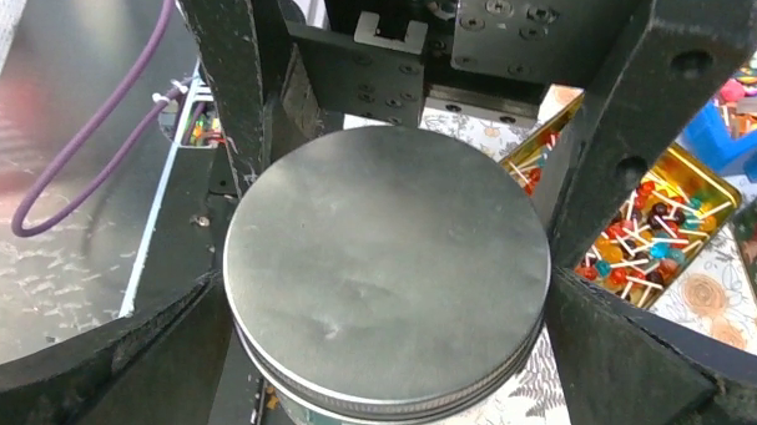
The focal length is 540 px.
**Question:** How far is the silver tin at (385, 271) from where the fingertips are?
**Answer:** 2.0 cm

